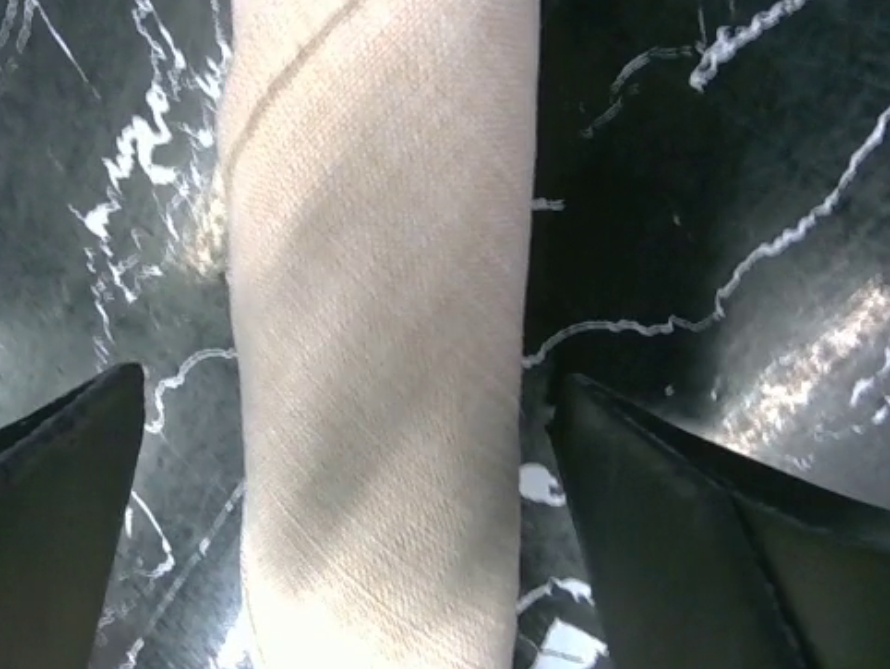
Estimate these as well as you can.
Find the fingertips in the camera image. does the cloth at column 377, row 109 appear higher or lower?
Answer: higher
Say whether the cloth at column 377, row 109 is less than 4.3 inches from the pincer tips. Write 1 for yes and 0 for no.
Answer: 1
